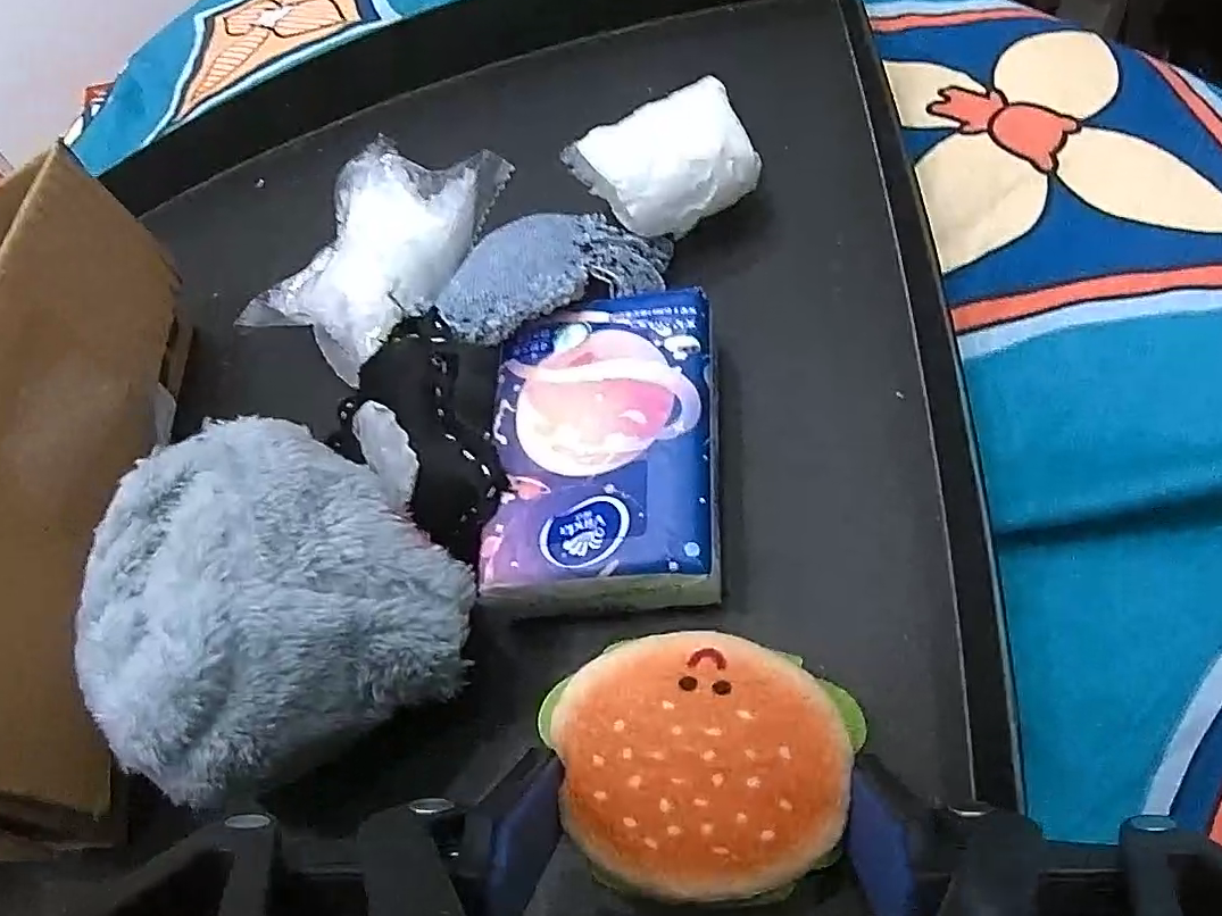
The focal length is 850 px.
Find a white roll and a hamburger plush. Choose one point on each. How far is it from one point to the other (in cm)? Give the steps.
White roll: pixel (668, 157), depth ≈ 19.1 cm
Hamburger plush: pixel (703, 759), depth ≈ 11.8 cm
Offset across the image ≈ 12.8 cm
Depth offset = 19.1 - 11.8 = 7.3 cm
Distance = sqrt(offset across the image^2 + depth offset^2) = sqrt(12.8^2 + 7.3^2) = 14.7 cm
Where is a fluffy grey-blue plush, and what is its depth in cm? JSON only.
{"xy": [259, 611], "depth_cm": 13.2}
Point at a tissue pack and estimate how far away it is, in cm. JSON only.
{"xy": [612, 452], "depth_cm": 17.0}
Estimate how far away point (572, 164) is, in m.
0.205
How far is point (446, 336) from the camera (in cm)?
17.4
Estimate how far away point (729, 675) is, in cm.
12.5
